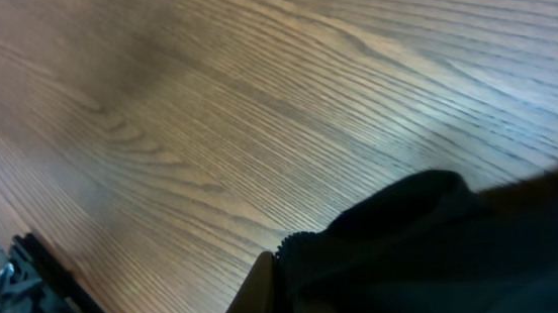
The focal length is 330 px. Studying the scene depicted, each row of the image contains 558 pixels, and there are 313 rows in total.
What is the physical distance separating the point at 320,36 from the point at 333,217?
0.456ft

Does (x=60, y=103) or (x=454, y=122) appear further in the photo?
(x=60, y=103)

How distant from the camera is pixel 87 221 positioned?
380mm

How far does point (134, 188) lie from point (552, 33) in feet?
1.192

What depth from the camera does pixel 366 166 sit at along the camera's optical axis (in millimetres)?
238

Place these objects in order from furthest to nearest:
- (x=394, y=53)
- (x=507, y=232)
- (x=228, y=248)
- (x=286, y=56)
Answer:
(x=228, y=248), (x=286, y=56), (x=394, y=53), (x=507, y=232)

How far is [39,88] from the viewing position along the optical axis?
41.7 centimetres

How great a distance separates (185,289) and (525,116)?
1.007 feet

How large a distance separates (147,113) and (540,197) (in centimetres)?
33.0

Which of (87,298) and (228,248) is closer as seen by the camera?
(228,248)

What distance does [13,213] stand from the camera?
0.451 metres

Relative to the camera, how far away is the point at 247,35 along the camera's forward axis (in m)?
0.280

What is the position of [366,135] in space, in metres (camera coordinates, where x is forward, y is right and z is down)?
(0.237, 0.064, -0.015)

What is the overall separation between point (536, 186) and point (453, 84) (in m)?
0.079

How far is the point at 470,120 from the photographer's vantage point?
0.681 feet

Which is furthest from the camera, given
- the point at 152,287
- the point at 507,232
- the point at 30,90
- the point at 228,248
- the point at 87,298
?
the point at 30,90

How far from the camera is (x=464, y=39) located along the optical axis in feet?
0.683

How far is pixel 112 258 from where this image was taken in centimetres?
36.1

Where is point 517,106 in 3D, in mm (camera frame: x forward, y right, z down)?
(196, 145, -31)

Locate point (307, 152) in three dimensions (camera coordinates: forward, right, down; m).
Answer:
(0.258, 0.023, -0.003)

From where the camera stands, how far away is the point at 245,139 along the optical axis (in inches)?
11.13

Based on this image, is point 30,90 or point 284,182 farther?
point 30,90

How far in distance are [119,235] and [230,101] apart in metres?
0.198
